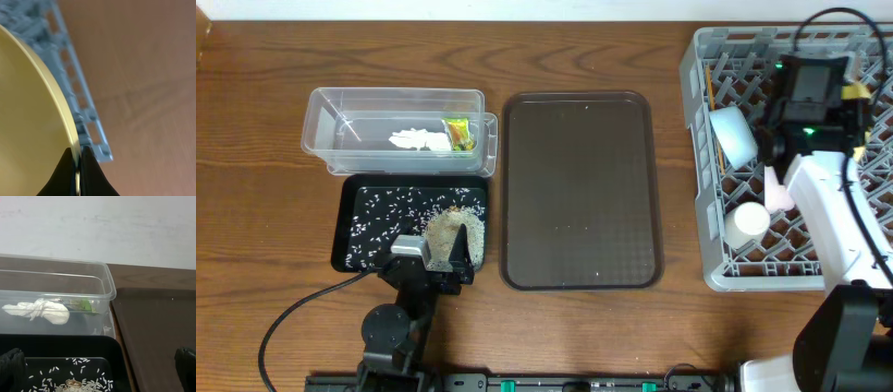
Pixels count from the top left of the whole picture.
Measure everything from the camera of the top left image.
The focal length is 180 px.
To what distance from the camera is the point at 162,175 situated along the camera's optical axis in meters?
0.510

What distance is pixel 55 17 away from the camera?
1.304 feet

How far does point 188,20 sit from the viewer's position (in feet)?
1.301

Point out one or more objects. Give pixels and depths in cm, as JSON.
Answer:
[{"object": "grey dishwasher rack", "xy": [84, 116], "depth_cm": 44.2}]

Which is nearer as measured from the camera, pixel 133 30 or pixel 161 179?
pixel 133 30

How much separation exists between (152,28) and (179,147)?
299 millimetres

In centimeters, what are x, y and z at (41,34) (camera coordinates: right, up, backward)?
(-13.3, 15.0, -40.1)

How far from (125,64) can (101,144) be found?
212mm

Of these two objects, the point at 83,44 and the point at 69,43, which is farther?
the point at 83,44

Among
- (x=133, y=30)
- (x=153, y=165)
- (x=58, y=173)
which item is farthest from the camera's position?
(x=153, y=165)

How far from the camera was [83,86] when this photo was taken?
424mm

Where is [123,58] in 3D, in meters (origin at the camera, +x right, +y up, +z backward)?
(0.063, 0.100, -0.458)

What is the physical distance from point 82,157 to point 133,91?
407mm

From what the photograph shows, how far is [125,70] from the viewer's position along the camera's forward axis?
465 millimetres

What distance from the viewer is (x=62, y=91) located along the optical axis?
16.88 inches

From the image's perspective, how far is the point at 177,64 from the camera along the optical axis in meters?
0.425

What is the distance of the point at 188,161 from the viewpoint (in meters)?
0.476

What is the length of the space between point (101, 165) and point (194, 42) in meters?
0.417
